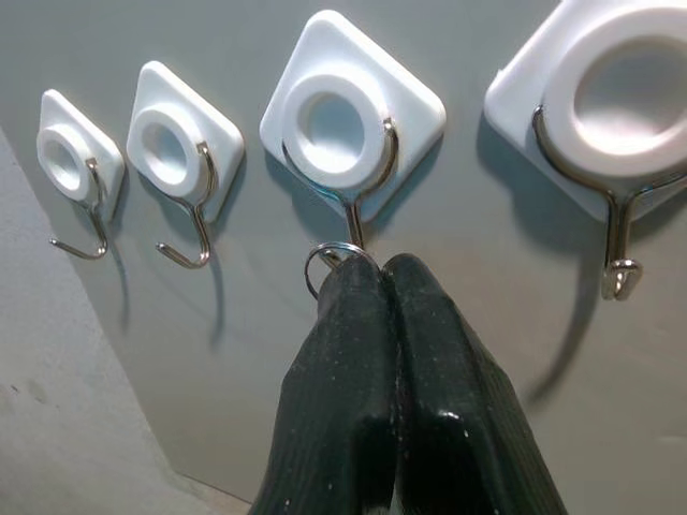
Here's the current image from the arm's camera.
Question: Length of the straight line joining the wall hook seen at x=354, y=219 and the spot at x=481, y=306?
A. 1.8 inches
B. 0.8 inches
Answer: A.

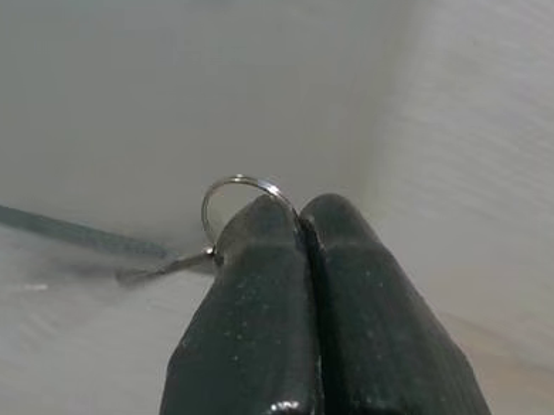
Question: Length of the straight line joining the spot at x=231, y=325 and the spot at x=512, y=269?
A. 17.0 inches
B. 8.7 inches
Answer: B.

